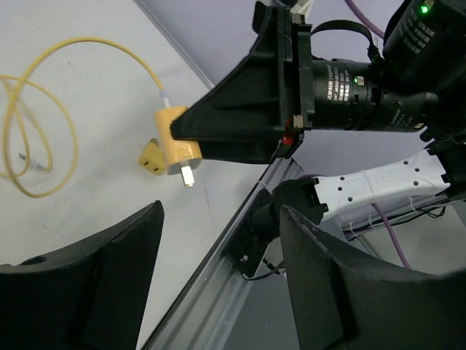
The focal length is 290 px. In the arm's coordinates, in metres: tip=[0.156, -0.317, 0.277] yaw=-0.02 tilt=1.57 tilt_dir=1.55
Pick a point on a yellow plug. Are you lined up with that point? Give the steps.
Yellow plug: pixel (183, 157)
Going straight down, the gripper lands at: (73, 309)
Error right in the picture ≈ -0.008 m, ignoring height (the point only appears right of the landing spot because of the viewpoint)
Error up in the picture ≈ 0.058 m
Picture right, in the arm's axes = (cos(yaw), sin(yaw)) = (cos(-0.02), sin(-0.02)) = (1.000, -0.020)
Picture up, in the arm's axes = (-sin(yaw), cos(yaw)) = (0.020, 1.000)
Move = error right × picture right + error up × picture up = -0.008 × (1.000, -0.020) + 0.058 × (0.020, 1.000) = (-0.007, 0.058) m
Target = tip + move = (0.156, -0.317) + (-0.007, 0.058) = (0.149, -0.259) m
Distance to move = √((-0.007)² + 0.058²) = 0.058 m
Lined up (within 0.02 m)? 0.058 ≥ 0.02, so no
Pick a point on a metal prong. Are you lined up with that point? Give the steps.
Metal prong: pixel (186, 173)
Going straight down, the gripper lands at: (73, 309)
Error right in the picture ≈ 0.001 m
Error up in the picture ≈ 0.054 m
Picture right, in the arm's axes = (cos(yaw), sin(yaw)) = (cos(-0.02), sin(-0.02)) = (1.000, -0.020)
Picture up, in the arm's axes = (-sin(yaw), cos(yaw)) = (0.020, 1.000)
Move = error right × picture right + error up × picture up = 0.001 × (1.000, -0.020) + 0.054 × (0.020, 1.000) = (0.002, 0.054) m
Target = tip + move = (0.156, -0.317) + (0.002, 0.054) = (0.158, -0.263) m
Distance to move = √(0.002² + 0.054²) = 0.054 m
Lined up (within 0.02 m)? 0.054 ≥ 0.02, so no
